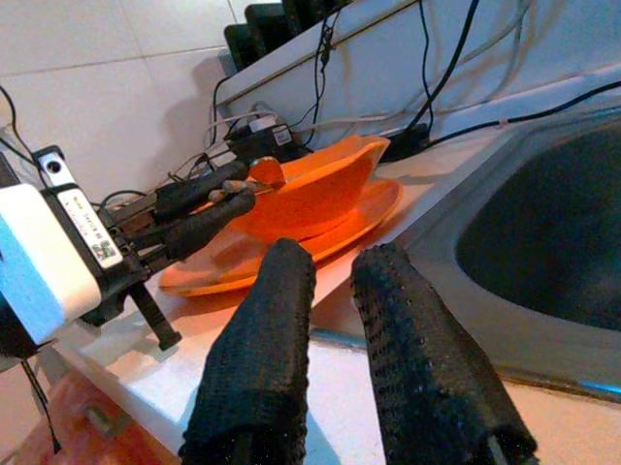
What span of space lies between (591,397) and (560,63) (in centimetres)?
47.0

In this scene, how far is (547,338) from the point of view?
0.14 m

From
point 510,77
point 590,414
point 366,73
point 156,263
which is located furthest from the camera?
point 366,73

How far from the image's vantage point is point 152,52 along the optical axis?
84.5 centimetres

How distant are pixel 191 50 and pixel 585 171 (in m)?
0.84

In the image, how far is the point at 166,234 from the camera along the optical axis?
0.21 meters

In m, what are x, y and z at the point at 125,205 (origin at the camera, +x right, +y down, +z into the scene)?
(-0.104, -0.012, 0.217)

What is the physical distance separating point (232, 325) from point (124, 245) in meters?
0.16

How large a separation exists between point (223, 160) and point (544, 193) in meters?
0.55

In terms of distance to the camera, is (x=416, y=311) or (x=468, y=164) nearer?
(x=416, y=311)

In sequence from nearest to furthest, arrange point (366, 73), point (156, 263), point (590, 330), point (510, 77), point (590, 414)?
point (590, 414)
point (590, 330)
point (156, 263)
point (510, 77)
point (366, 73)

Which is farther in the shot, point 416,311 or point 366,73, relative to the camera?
point 366,73

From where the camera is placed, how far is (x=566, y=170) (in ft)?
1.24

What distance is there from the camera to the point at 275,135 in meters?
0.75

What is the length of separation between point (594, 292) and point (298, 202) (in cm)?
31.4

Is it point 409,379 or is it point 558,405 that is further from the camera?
point 558,405

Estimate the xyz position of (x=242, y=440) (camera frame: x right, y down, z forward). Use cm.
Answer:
(-1.0, 3.1, 5.5)

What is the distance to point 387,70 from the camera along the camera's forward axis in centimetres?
59.9

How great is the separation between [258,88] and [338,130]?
0.25 m

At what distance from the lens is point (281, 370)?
0.197 ft

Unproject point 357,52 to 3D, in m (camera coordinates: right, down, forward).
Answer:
(0.076, -0.284, 0.628)

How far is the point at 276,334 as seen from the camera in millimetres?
65

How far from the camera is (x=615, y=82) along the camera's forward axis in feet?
1.38
